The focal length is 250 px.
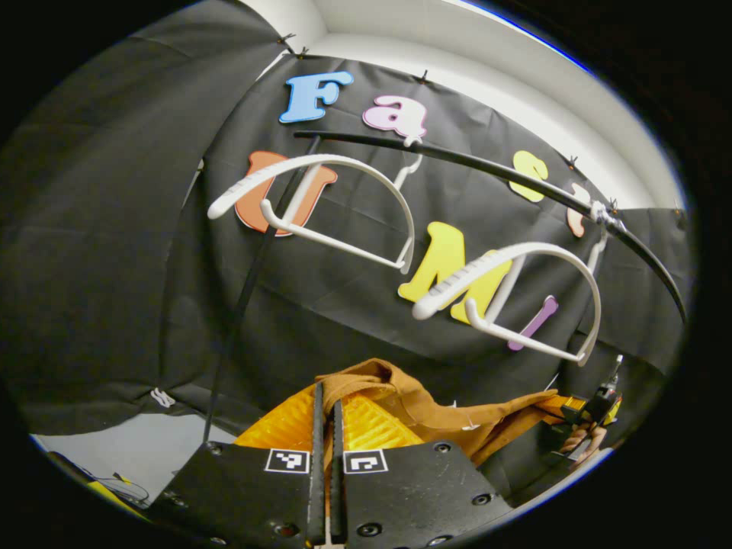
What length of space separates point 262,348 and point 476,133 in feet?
3.532

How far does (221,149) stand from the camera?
1.905ft

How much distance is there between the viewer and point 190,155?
1.640 ft

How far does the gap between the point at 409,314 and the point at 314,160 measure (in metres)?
0.574

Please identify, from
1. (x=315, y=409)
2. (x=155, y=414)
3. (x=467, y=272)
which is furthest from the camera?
(x=155, y=414)

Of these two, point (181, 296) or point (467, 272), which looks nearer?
point (467, 272)

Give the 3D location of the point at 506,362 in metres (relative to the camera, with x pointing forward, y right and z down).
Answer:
(0.677, 0.497, 0.333)

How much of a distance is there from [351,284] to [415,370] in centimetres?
35.3

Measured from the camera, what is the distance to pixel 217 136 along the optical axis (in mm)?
563

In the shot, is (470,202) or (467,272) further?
(470,202)

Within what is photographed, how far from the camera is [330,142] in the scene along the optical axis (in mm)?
635

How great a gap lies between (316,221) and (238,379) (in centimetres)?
64.9

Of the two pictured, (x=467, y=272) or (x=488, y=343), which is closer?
(x=467, y=272)

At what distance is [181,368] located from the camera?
0.659 metres

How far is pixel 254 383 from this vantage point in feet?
2.202

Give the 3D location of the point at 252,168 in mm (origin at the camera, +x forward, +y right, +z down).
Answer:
(619, -339, -376)

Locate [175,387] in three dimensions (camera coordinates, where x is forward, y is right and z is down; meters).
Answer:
(0.655, -0.760, 0.541)

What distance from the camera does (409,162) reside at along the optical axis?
647 mm

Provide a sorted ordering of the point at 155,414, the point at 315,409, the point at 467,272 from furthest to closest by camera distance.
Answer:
the point at 155,414
the point at 467,272
the point at 315,409

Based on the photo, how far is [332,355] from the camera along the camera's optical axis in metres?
0.648

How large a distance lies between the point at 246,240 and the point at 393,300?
458 millimetres

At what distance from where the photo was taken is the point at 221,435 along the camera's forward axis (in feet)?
2.239

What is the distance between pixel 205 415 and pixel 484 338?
1.174m
